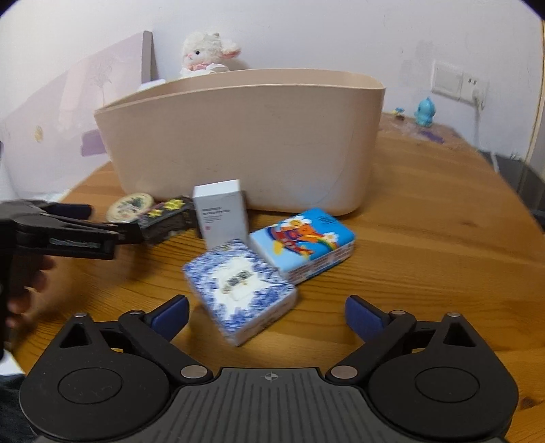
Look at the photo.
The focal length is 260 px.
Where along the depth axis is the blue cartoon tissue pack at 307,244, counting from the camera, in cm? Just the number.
17.4
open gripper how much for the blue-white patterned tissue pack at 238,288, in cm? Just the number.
5.0
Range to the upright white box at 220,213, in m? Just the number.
0.172
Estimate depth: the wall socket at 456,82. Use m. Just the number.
0.429
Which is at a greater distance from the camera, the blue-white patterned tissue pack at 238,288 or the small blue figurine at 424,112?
small blue figurine
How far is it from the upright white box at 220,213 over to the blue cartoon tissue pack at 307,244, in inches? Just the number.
2.5
